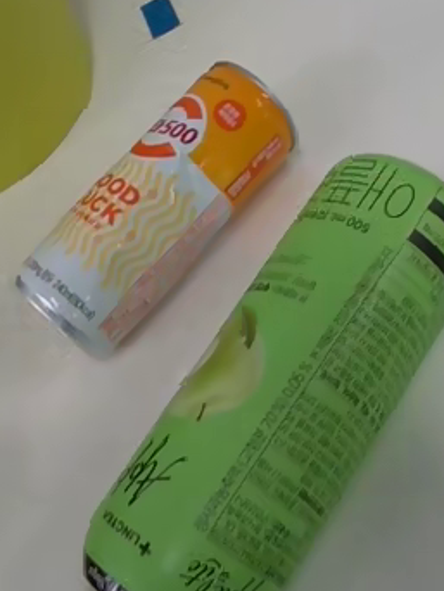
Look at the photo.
the depth at the green-label bottle at (294, 400)? 19.7 cm
How far off is the orange-and-white can at (156, 211) from whoever took this picture? 27.8 cm
What's the 3D distance the orange-and-white can at (156, 211) to point (154, 45)? 17.6 cm
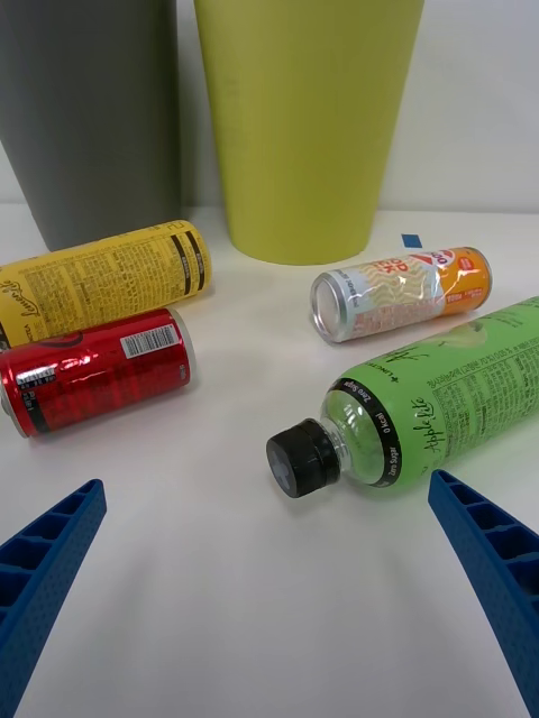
the depth at the red can at (94, 370)? 24.4 cm
How far off is the green-label bottle at (431, 404) from whoever took this picture? 19.9 cm
What's the 3D distance the green-label bottle at (431, 404) to the gray bin at (90, 111)? 34.9 cm
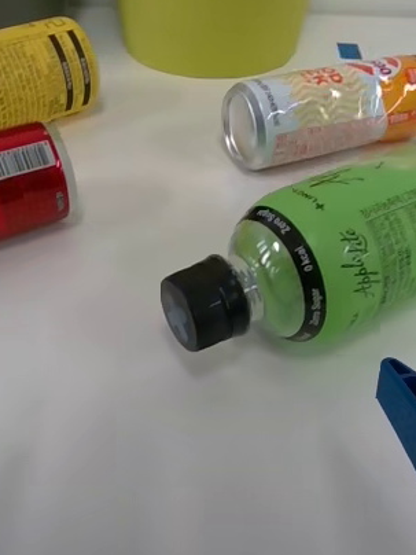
the depth at the green bottle at (387, 243)? 20.3 cm
How far off is point (261, 225) from whoever took this picture? 20.5 cm
What's the 3D distance the green bottle at (387, 243) to point (411, 15)? 46.3 cm
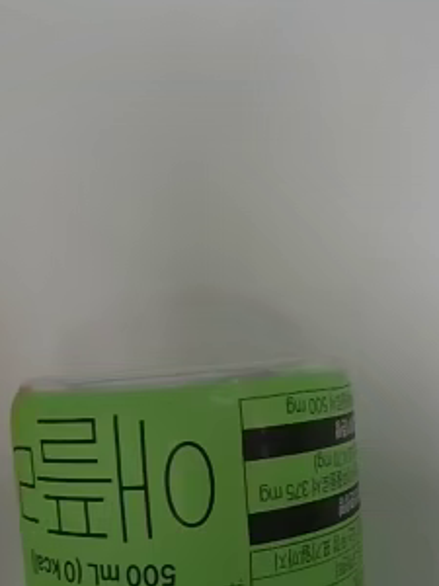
the depth at point (61, 465)? 11.9 cm
How far off is point (375, 258) from whoever took this picture? 17.0 cm
What's the 3D distance point (322, 506) to point (227, 272)? 7.1 cm
